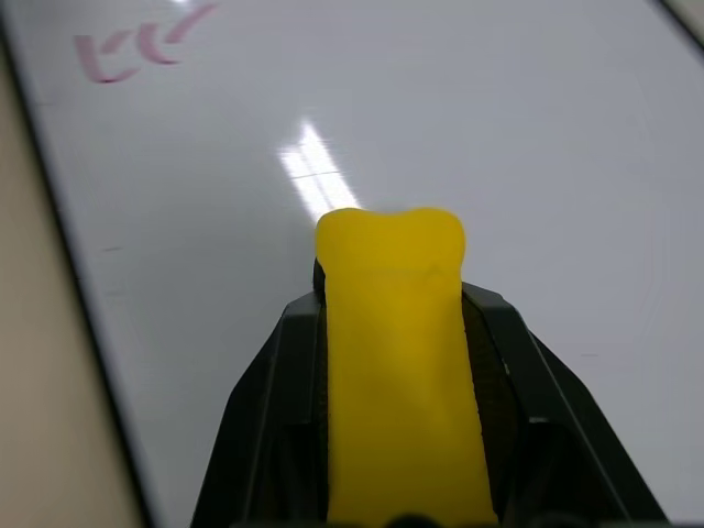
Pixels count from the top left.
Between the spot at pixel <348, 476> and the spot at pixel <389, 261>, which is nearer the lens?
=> The spot at pixel <348, 476>.
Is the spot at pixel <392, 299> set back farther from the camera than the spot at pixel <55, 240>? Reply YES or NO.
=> NO.
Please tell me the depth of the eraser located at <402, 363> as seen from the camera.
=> About 7.7 cm.
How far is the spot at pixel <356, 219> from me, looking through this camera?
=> About 9.3 cm.
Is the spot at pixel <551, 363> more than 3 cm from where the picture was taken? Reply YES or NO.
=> YES.
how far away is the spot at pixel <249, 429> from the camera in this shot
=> About 6.0 cm.
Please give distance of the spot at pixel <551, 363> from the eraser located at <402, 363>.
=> About 2.4 cm.
